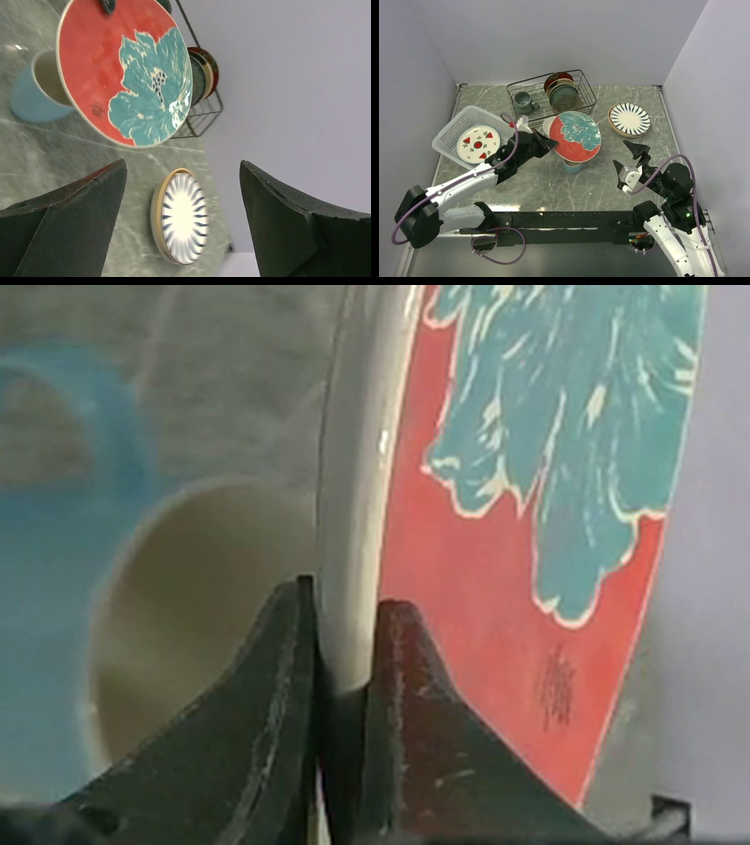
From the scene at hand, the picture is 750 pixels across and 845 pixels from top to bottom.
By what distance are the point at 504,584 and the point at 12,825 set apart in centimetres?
19.6

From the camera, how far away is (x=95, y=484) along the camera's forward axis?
23.6 centimetres

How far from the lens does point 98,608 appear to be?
21.8 centimetres

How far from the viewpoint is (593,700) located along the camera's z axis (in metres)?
0.281

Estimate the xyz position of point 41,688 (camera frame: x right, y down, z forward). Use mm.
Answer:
(-66, 24, 226)

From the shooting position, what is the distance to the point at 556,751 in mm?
265

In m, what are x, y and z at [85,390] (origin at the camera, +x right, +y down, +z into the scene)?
(-0.058, -0.035, 0.224)

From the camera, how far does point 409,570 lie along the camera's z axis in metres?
0.175

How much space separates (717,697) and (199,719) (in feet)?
2.305

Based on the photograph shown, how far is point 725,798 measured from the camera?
760 millimetres

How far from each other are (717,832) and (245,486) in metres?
0.612

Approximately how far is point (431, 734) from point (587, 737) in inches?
7.43

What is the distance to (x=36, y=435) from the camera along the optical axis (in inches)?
12.84

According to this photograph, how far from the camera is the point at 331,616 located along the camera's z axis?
0.119 metres

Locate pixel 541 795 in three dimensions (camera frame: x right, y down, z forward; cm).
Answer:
(1.2, 1.7, 8.4)

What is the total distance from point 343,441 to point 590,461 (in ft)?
0.510

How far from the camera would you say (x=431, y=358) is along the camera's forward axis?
0.162 m

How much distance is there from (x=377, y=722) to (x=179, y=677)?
20.7cm
